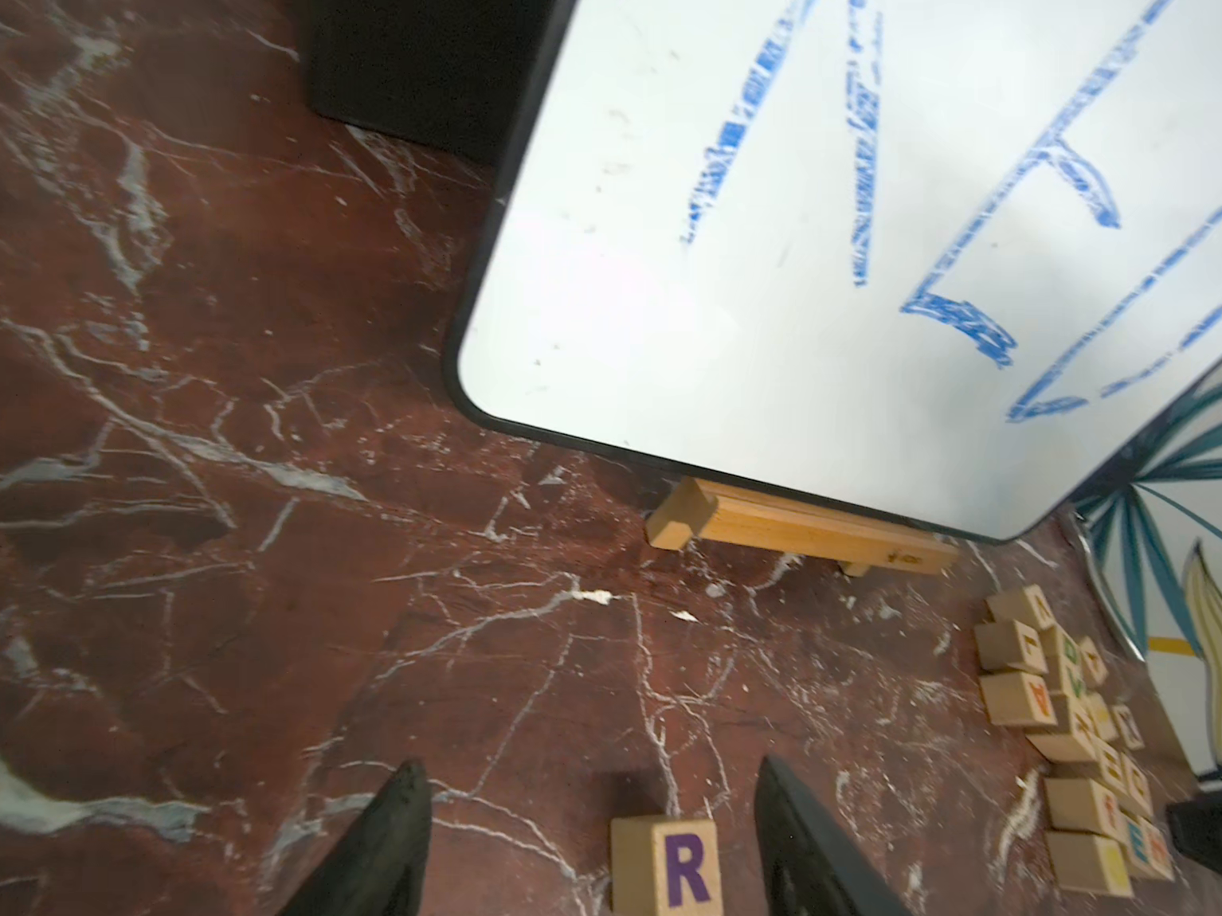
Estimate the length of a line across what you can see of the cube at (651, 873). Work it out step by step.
Real size ~ 4.0 cm
Edges: (612, 875), (719, 872)
Apparent size = sqrt((719 - 612)**2 + (875 - 872)**2) = 107 px
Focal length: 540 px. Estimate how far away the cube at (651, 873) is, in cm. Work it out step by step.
Distance = focal length * real size / apparent size = 540 * 4.0 / 107 = 20.2 cm
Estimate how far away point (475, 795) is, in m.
0.192
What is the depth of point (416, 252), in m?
0.269
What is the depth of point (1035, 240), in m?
0.214
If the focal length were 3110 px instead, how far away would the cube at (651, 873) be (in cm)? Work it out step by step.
Distance = focal length * real size / apparent size = 3110 * 4.0 / 107 = 116.3 cm
